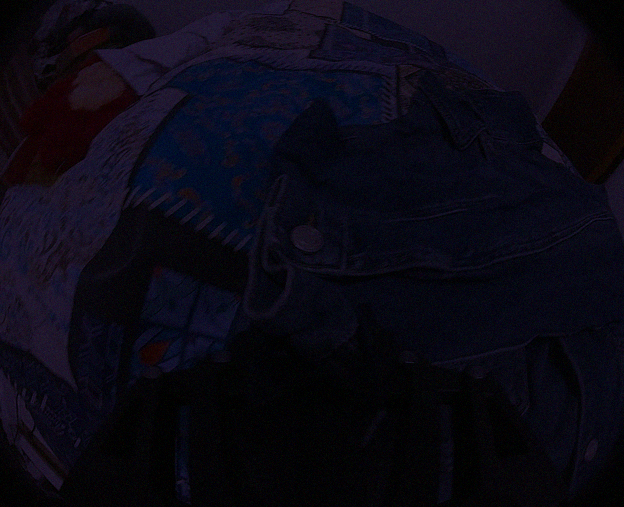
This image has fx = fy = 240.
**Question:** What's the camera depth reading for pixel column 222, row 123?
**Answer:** Around 17.7 cm.

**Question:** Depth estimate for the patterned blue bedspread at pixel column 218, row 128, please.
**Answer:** Around 17.0 cm.

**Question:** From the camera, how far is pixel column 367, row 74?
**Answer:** Around 24.6 cm.

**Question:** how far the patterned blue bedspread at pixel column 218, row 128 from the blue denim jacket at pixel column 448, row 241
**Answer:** Around 19.8 cm.

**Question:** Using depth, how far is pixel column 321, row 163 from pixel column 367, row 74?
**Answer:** Around 18.6 cm.

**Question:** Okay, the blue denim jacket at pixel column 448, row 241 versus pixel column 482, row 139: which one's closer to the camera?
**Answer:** The blue denim jacket at pixel column 448, row 241.

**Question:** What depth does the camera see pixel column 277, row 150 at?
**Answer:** Around 16.7 cm.

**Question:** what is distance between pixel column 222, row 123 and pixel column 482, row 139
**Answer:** Around 27.2 cm.

